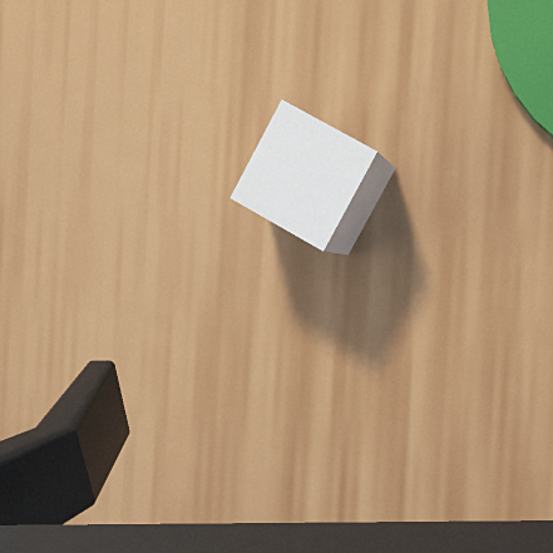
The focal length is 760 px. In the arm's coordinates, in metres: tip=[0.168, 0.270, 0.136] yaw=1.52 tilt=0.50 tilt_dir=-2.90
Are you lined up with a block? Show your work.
Block: pixel (312, 179)
Spot straight below the gripper: (444, 353)
Gap right in the picture ≈ -0.028 m
Gap up in the picture ≈ 0.044 m
Picture right, in the arm's axes = (cos(yaw), sin(yaw)) = (cos(1.52), sin(1.52)) = (0.051, 0.999)
Picture up, in the arm's axes = (-sin(yaw), cos(yaw)) = (-0.999, 0.051)
Move = gap right × picture right + gap up × picture up = -0.028 × (0.051, 0.999) + 0.044 × (-0.999, 0.051) = (-0.045, -0.026) m
New position = tip + move = (0.168, 0.270) + (-0.045, -0.026) = (0.123, 0.244) m
Length of the move = √((-0.045)² + (-0.026)²) = 0.052 m
Lined up (within 0.02 m)? 0.052 ≥ 0.02, so no
